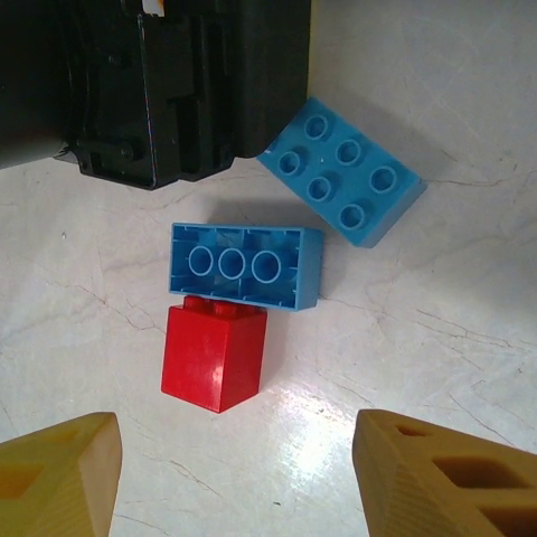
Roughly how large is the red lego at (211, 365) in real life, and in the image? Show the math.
True span ≈ 4.4 cm
Edges: (206, 409), (219, 301)
Span in the image = √((219 - 206)² + (409 - 301)²) = 109 px
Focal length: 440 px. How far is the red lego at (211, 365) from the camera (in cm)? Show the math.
Distance from the camera = focal length · true span / span in the image = 440 · 4.4 / 109 = 17.8 cm
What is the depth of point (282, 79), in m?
0.138
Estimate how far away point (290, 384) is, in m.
0.193
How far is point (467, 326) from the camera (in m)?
0.155
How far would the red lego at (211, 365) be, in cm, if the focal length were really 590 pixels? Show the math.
Distance from the camera = focal length · true span / span in the image = 590 · 4.4 / 109 = 23.8 cm
